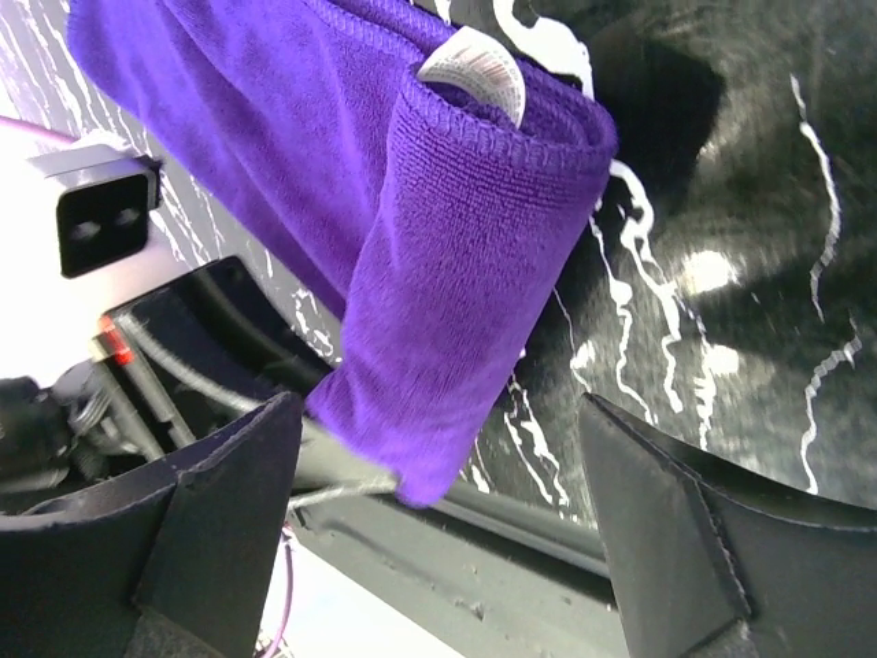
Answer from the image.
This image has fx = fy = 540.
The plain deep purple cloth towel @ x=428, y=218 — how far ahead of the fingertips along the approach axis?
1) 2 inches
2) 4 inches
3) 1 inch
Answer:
3)
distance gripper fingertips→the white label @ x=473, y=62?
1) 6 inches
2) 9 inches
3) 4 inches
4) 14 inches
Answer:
3)
